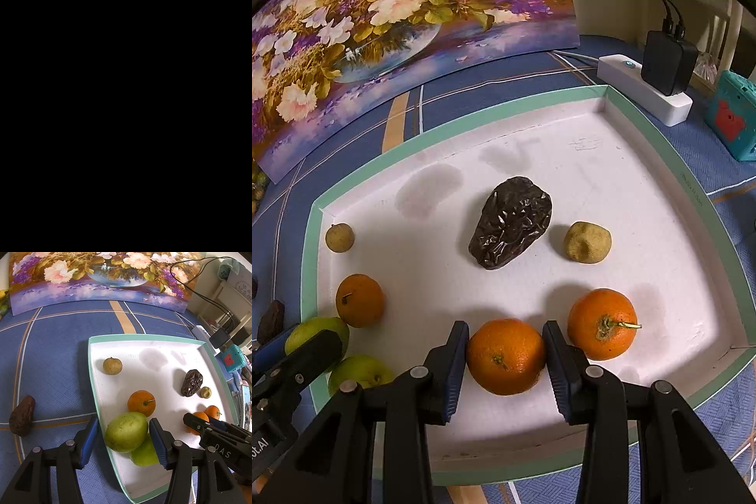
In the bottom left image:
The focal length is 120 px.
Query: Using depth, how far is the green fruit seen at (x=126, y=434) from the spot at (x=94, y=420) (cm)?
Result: 3.0 cm
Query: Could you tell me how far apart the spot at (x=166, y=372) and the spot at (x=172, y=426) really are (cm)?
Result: 9.3 cm
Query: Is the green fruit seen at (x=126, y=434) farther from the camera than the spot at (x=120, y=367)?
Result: nope
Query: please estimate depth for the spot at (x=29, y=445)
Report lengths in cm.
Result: 9.7 cm
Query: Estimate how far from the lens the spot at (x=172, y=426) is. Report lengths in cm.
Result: 16.2 cm
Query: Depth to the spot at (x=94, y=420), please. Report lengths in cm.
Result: 9.4 cm
